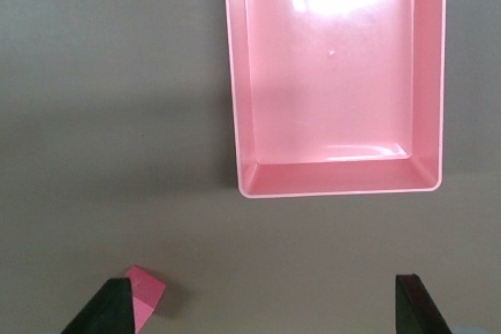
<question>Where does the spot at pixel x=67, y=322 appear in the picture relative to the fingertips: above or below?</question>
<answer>below</answer>
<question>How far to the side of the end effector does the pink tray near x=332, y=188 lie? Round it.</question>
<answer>right 6 cm</answer>
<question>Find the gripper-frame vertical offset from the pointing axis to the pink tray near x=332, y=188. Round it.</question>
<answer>down 7 cm</answer>
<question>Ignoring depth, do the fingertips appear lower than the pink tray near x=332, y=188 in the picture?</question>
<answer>yes</answer>
